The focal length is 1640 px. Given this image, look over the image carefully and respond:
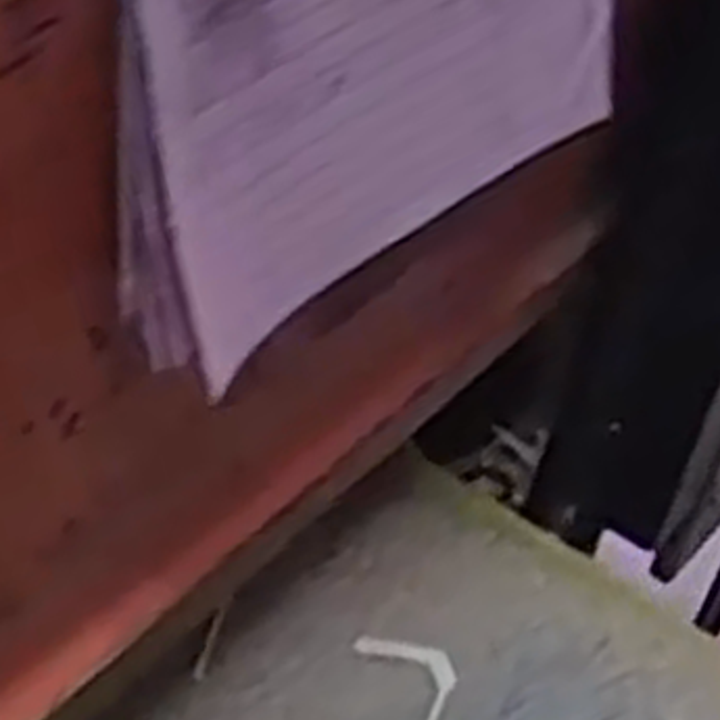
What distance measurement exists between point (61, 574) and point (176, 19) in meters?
0.18

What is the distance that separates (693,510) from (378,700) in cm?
26.3

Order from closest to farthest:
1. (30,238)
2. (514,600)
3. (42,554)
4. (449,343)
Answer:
1. (30,238)
2. (42,554)
3. (449,343)
4. (514,600)

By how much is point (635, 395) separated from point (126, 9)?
47.4 cm

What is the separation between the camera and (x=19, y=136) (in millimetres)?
365

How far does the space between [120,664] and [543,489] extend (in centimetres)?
34.5

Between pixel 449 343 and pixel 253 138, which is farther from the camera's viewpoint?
pixel 449 343

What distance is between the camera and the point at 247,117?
42.1 centimetres

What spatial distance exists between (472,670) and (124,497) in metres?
0.23

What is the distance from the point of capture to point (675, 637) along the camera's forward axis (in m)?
0.70

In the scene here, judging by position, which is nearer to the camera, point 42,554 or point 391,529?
point 42,554

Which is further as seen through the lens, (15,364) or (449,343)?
(449,343)

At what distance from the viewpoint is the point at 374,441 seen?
2.035 feet

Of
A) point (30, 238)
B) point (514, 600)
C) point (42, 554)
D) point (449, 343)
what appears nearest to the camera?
point (30, 238)

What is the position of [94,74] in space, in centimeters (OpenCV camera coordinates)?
(-6.1, -6.6, 37.6)

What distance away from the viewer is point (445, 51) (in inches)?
19.59

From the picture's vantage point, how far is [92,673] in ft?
1.71

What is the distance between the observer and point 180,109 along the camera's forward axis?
0.39 metres

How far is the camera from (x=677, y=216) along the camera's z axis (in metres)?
0.72

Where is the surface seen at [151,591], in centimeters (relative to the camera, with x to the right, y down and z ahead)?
(-6.8, 7.6, 53.4)

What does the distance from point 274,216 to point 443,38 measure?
3.59 inches

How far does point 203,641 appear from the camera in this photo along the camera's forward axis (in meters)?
0.65

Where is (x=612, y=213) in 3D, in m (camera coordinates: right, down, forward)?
(0.108, -0.063, 0.729)
